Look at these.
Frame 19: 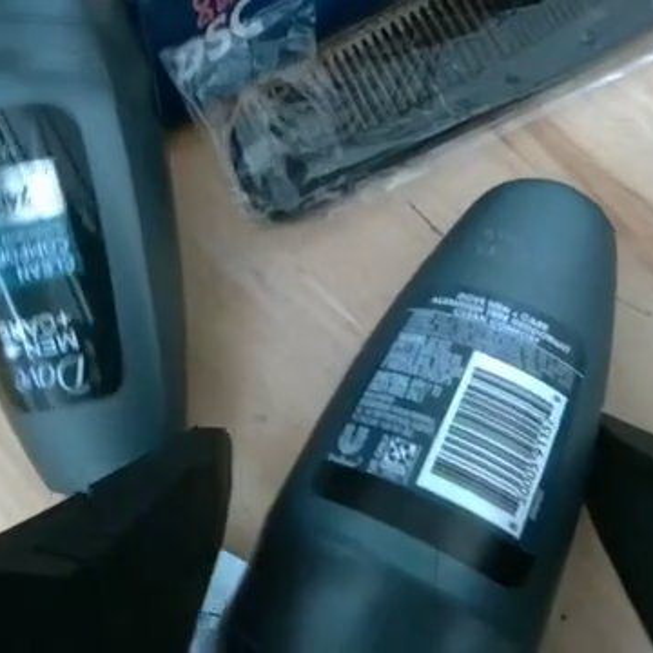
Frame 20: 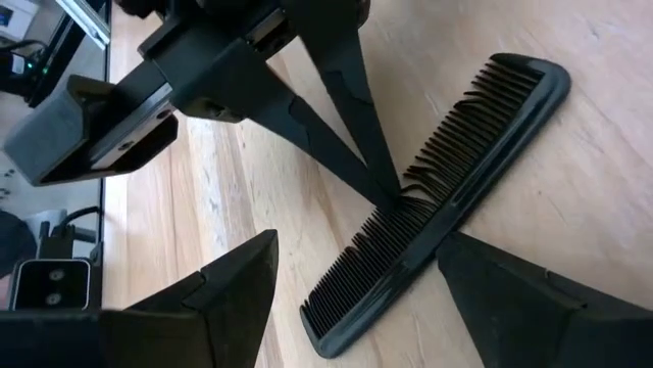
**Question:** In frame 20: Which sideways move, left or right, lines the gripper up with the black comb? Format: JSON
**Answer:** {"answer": "right"}

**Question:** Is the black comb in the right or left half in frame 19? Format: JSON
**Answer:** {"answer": "right"}

